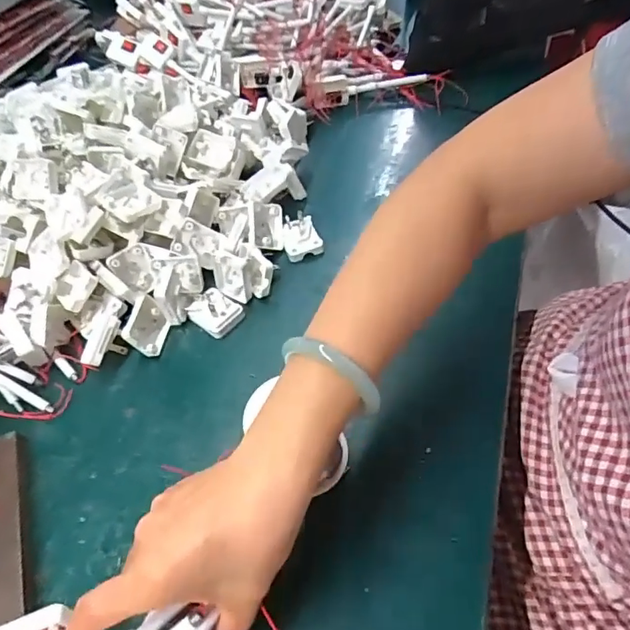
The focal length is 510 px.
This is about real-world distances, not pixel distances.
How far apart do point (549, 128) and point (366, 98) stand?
0.434 m

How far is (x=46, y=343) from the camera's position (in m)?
0.469

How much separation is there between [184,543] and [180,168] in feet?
1.427

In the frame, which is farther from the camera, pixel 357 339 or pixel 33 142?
pixel 33 142

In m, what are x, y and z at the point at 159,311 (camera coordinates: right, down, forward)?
(-0.144, -0.003, 0.477)

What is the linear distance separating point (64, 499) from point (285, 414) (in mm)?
229

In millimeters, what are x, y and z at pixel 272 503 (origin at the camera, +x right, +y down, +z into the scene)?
(-22, 98, 267)

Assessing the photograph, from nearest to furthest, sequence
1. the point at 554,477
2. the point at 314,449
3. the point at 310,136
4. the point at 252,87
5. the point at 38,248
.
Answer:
the point at 314,449
the point at 554,477
the point at 38,248
the point at 310,136
the point at 252,87

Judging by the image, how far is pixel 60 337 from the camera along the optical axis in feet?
1.599

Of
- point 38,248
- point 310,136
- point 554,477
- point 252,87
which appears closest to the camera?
point 554,477

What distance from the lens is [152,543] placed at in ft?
0.869

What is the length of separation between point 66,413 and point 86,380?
35 mm

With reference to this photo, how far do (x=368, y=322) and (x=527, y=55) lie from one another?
22.90 inches

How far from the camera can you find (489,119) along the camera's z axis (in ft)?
1.059

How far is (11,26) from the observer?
2.494 feet

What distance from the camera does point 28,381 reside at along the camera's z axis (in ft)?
1.500

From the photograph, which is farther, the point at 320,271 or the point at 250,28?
the point at 250,28

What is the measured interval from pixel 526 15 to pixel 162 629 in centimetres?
78.5

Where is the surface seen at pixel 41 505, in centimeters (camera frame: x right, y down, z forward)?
(-21.2, 14.8, 39.9)

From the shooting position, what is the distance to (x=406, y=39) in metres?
0.767

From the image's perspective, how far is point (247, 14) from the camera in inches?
28.58

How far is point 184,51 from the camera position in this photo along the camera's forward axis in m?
0.739
